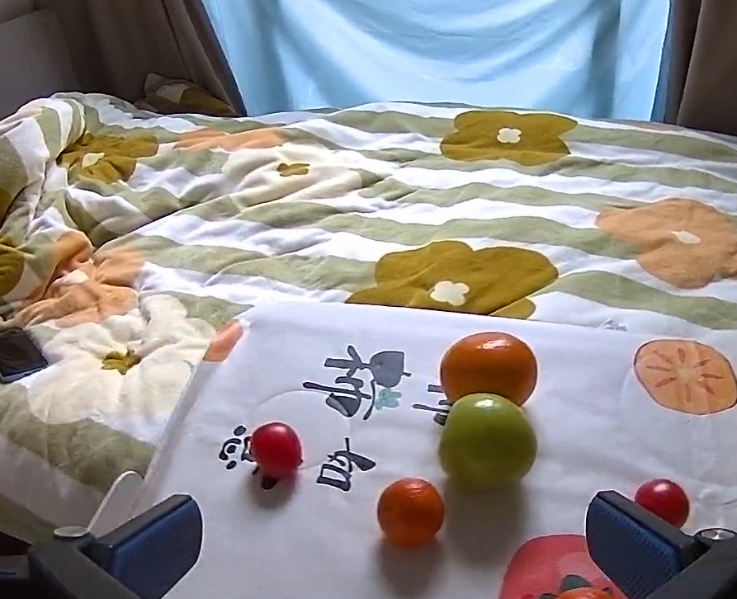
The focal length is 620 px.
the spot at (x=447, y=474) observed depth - 33.8 centimetres
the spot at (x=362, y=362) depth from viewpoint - 45.0 centimetres
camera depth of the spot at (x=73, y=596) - 7.4 centimetres
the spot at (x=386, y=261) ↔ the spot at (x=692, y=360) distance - 55.5 centimetres
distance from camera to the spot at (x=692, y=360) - 42.3 centimetres
